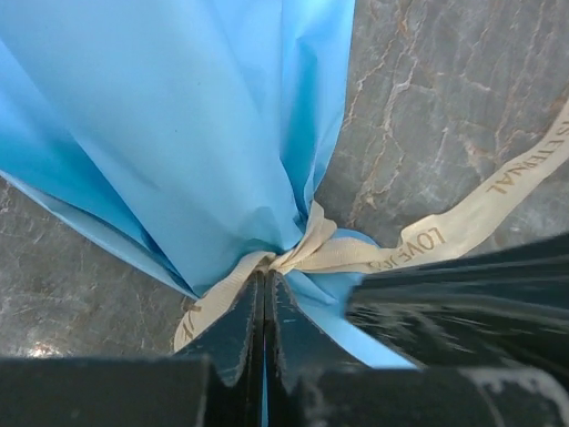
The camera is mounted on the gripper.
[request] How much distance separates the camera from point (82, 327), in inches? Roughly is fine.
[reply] 7 inches
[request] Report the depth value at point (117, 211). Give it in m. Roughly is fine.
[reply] 0.15 metres
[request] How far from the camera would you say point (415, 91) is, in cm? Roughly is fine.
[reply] 24 centimetres
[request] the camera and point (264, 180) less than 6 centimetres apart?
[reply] no
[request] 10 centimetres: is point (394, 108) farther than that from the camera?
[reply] yes
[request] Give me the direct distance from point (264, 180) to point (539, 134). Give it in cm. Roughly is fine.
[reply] 22 centimetres
